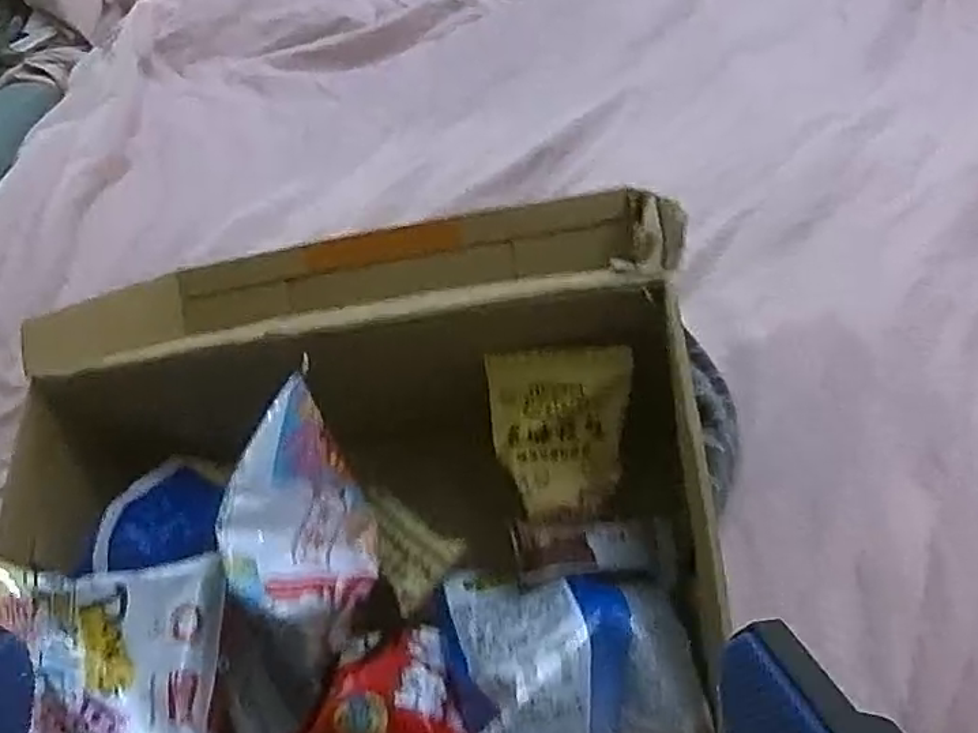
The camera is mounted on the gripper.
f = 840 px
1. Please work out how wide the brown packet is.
approx. 2.1 inches
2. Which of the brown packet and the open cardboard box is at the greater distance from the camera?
the brown packet
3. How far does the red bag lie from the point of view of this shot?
approx. 10.6 inches
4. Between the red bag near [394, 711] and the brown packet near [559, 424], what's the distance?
approx. 5.0 inches
